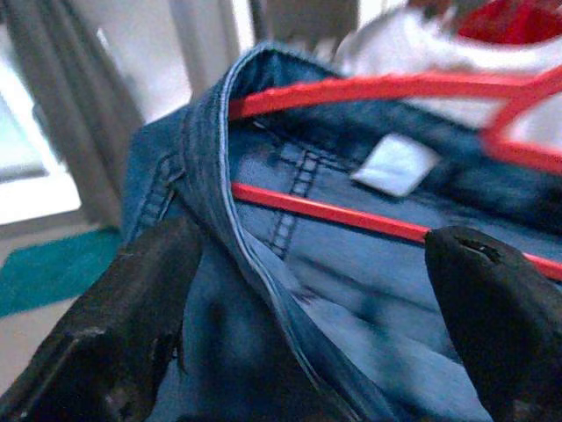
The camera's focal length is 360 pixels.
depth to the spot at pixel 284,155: 7.6 in.
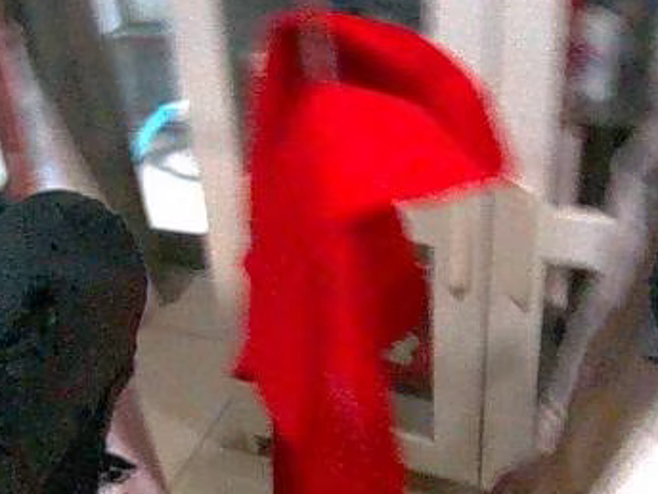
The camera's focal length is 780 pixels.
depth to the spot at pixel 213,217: 37.6 in.
